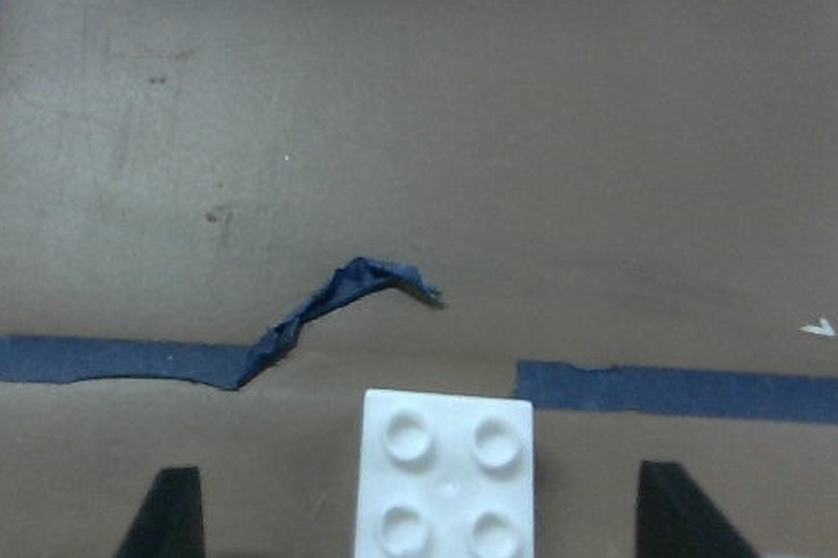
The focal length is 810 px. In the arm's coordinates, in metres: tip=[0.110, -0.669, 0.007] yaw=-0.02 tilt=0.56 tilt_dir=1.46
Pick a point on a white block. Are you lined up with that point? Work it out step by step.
White block: at (447, 461)
Where the gripper would land: (415, 492)
Gap right in the image ≈ 0.005 m
Gap up in the image ≈ 0.004 m
Image right, in the arm's axes = (cos(yaw), sin(yaw)) = (cos(-0.02), sin(-0.02)) = (1.000, -0.020)
Image up, in the arm's axes = (-sin(yaw), cos(yaw)) = (0.020, 1.000)
Move = gap right × image right + gap up × image up = 0.005 × (1.000, -0.020) + 0.004 × (0.020, 1.000) = (0.005, 0.004) m
Goal = tip + move = (0.110, -0.669) + (0.005, 0.004) = (0.115, -0.665) m
Length of the move = √(0.005² + 0.004²) = 0.006 m
Lined up (within 0.02 m)? 0.006 < 0.02, so yes
